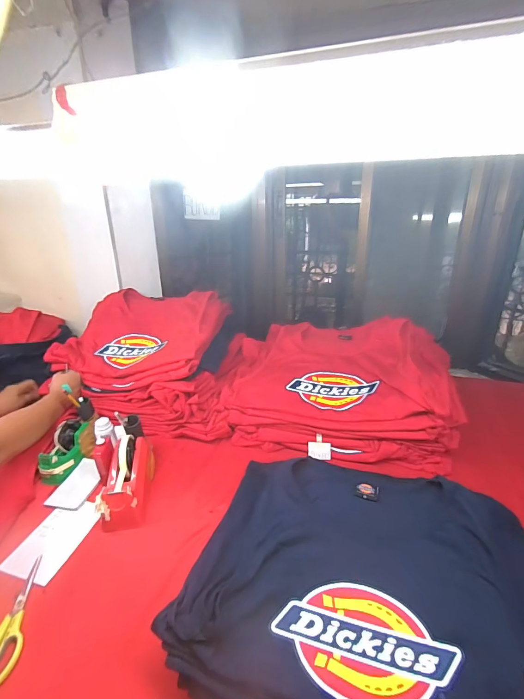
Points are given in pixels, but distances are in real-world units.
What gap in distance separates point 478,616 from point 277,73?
1460 mm

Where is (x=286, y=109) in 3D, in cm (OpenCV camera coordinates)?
(8.7, -85.9, 123.0)

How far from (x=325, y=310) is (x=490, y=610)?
1239 millimetres

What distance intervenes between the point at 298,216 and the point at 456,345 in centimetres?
87.3

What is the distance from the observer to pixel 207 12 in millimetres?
1039

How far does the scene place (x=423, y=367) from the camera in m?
0.836

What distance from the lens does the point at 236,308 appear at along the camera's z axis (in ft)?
5.137

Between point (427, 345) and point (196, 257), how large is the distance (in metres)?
0.975

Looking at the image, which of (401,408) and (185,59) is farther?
(185,59)

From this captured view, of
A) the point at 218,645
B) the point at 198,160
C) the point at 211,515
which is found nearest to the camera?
the point at 218,645

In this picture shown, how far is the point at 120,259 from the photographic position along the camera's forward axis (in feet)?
3.966

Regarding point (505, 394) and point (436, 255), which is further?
point (436, 255)

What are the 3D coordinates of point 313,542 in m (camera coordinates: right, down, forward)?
(0.081, 0.305, 0.543)

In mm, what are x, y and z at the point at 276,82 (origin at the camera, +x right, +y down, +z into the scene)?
(49, -903, 1163)

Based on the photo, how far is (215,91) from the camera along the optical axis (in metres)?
1.201

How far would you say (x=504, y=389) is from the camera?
1224 mm

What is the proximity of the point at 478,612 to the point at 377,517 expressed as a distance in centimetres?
16.6

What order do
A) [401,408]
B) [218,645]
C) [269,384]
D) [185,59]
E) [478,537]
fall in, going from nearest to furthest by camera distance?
[218,645] → [478,537] → [401,408] → [269,384] → [185,59]

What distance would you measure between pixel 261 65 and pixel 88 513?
4.520ft

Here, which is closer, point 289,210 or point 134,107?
point 134,107

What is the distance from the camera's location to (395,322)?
0.998 meters

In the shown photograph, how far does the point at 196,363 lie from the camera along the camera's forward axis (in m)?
0.866

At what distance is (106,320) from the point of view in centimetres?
111.7
